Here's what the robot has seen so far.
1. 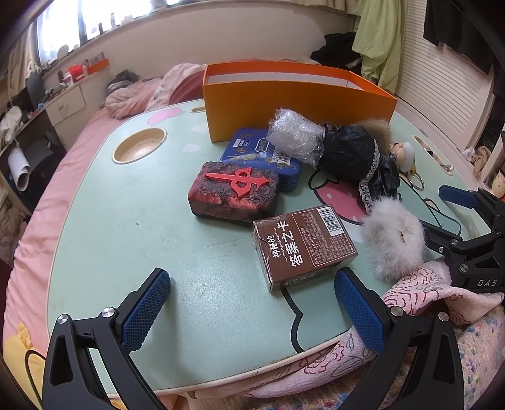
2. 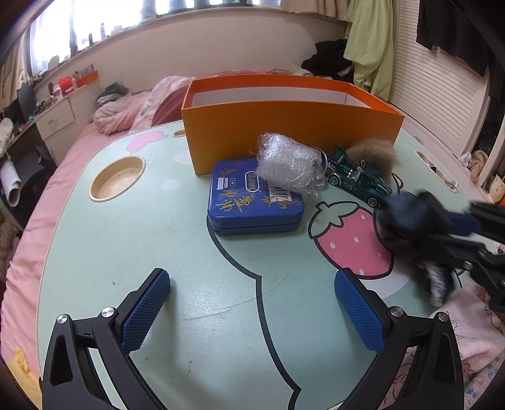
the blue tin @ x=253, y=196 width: 0.06 metres
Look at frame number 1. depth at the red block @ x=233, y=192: 0.12 metres
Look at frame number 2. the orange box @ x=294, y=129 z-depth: 0.16 metres
